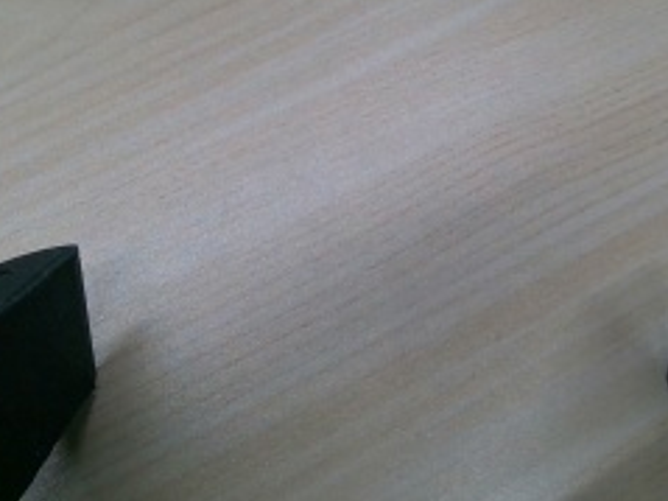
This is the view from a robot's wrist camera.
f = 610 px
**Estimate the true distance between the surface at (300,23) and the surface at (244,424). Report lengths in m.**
Close to 0.093 m.

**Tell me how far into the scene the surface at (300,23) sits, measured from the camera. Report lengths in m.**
0.145 m or so.

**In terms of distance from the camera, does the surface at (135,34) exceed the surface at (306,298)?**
yes

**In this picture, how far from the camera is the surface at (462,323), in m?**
Estimated at 0.117 m.

